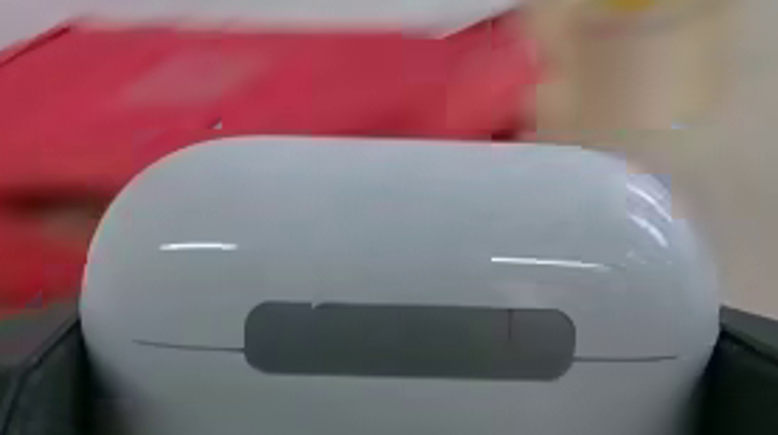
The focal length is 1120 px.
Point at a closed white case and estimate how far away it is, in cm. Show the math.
Position in the image: (405, 388)
Edge pixels: (97, 386), (698, 402)
Size in pixels = √((698 − 97)² + (402 − 386)²) = 601 px
Actual size ≈ 4.8 cm
Depth = focal length × actual size ÷ size in pixels = 1120 × 4.8 ÷ 601 = 8.9 cm
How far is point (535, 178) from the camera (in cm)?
8.9
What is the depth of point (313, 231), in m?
0.086
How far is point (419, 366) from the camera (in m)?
0.085
